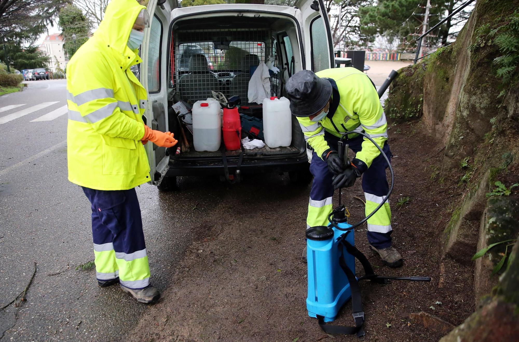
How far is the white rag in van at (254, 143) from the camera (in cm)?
473.0
